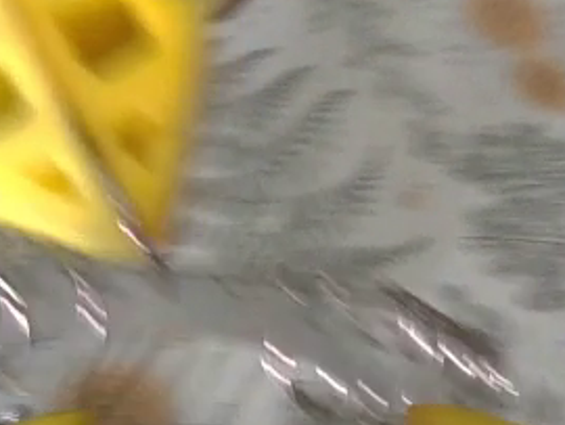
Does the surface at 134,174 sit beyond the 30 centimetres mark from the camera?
No
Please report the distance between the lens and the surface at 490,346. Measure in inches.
11.4 inches
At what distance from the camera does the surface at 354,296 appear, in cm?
29.0 centimetres
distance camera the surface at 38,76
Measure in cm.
10.2 centimetres
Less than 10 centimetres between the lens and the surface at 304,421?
No
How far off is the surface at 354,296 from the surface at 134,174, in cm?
19.0 centimetres
